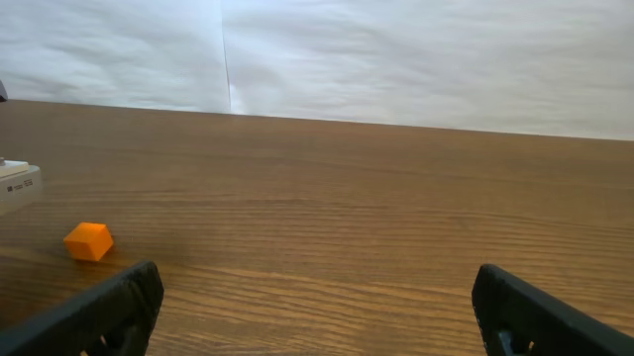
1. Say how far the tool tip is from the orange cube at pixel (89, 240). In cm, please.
30.4 cm
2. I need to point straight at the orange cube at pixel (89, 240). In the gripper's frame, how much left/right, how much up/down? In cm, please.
22.1 cm to the left and 12.3 cm down
